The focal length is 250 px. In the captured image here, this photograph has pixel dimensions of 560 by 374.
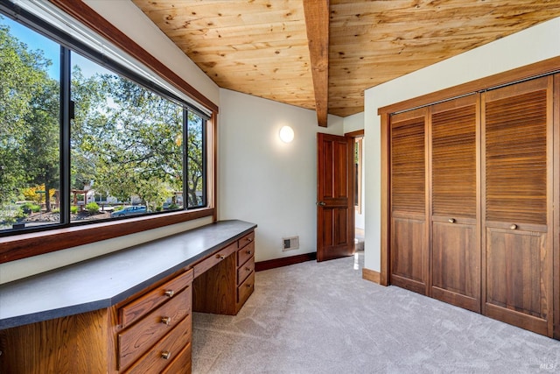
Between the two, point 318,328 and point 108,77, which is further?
point 318,328

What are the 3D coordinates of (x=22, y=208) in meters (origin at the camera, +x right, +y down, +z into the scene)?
(-1.27, 0.11, 1.23)

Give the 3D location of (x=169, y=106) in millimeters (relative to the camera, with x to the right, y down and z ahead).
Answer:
(-1055, -767, 2383)

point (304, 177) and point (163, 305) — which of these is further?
point (304, 177)

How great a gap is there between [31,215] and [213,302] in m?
1.55

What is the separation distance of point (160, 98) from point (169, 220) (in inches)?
43.4

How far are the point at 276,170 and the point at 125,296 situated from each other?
2918 millimetres

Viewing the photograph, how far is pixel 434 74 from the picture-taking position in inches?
104

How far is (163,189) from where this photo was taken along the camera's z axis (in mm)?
2307

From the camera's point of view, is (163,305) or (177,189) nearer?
(163,305)

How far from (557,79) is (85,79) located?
132 inches

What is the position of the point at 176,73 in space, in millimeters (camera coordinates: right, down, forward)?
(-944, -1035, 2275)

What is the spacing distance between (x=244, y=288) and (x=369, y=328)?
1189mm

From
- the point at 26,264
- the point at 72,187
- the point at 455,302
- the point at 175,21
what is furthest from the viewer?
the point at 455,302

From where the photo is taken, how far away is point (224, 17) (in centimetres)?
191

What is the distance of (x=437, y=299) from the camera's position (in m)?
2.59

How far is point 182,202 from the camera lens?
2.59 m

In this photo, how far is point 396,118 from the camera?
296 centimetres

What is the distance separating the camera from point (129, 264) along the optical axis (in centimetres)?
133

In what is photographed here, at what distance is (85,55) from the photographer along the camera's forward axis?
4.75ft

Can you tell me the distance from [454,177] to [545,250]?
0.86 metres

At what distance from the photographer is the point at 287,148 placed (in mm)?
3883

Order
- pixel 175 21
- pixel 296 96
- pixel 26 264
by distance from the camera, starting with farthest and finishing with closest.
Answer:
pixel 296 96 → pixel 175 21 → pixel 26 264
